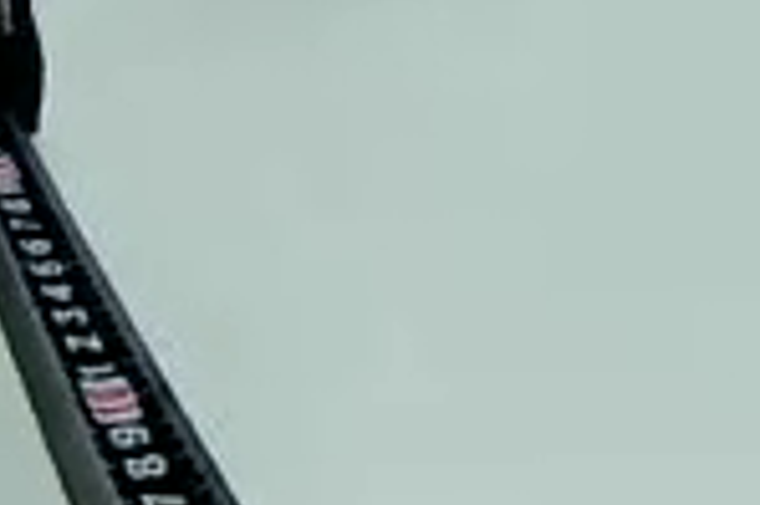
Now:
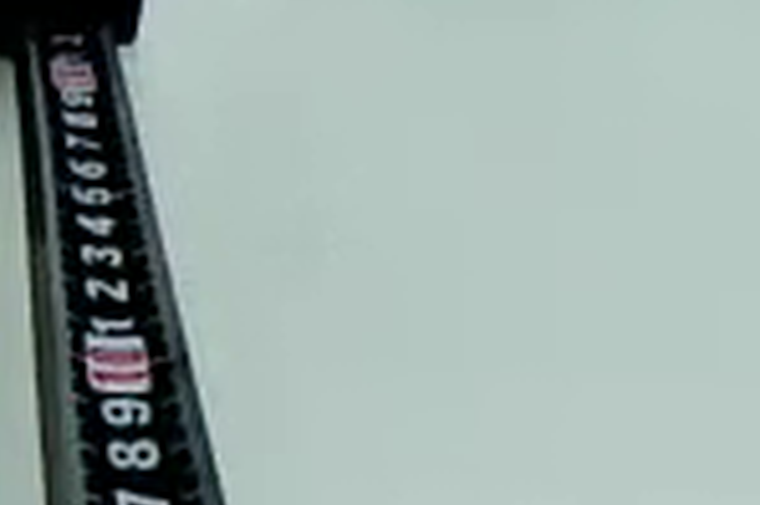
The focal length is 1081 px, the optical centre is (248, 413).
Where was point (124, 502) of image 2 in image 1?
[150, 503]
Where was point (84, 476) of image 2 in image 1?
[114, 488]
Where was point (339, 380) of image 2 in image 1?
[279, 378]
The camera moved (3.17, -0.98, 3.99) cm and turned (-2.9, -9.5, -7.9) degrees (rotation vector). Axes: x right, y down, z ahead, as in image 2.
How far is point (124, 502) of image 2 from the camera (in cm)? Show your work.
In image 1: (150, 503)
Lens distortion: small
With the camera's turn undone = (150, 503) rotated by (2.9, 9.5, 7.9) degrees = (322, 446)
Shift in x = 322 - 124 = 198 px
Pixels from centre = 322 - 248 = 74 px
Depth = (focal length · move right - pixels from centre · move ahead) / shift = (1081 · 3.17 - 74 · 3.99) / 198 = (3426.77 - 295.26) / 198 = 3131.51 / 198 = 15.8 cm
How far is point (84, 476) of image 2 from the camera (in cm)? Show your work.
In image 1: (114, 488)
Lens distortion: small
With the camera's turn undone = (114, 488) rotated by (2.9, 9.5, 7.9) degrees = (288, 426)
Shift in x = 288 - 84 = 204 px
Pixels from centre = 288 - 248 = 40 px
Depth = (focal length · move right - pixels from centre · move ahead) / shift = (1081 · 3.17 - 40 · 3.99) / 204 = (3426.77 - 159.6) / 204 = 3267.17 / 204 = 16.0 cm
